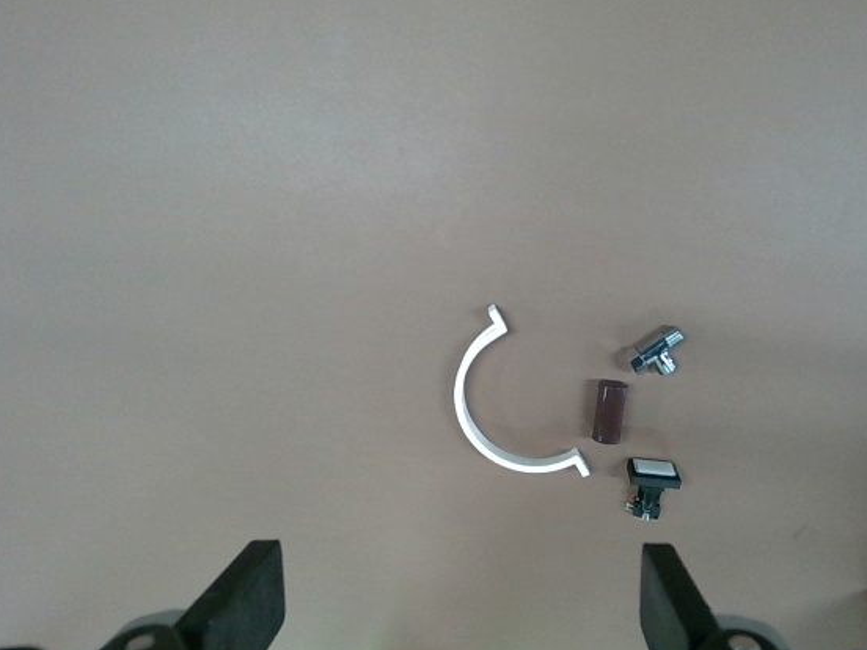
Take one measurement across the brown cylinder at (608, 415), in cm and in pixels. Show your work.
Physical size ≈ 6.4 cm
Edges: (605, 443), (613, 381)
Size in pixels = sqrt((613 - 605)^2 + (443 - 381)^2) = 63 px
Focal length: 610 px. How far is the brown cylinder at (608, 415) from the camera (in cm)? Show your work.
Depth = focal length * physical size / size in pixels = 610 * 6.4 / 63 = 62.0 cm
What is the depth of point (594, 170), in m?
0.586
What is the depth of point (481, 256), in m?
0.608
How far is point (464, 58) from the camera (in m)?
0.571
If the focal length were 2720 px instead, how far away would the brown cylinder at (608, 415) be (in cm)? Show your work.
Depth = focal length * physical size / size in pixels = 2720 * 6.4 / 63 = 276.3 cm
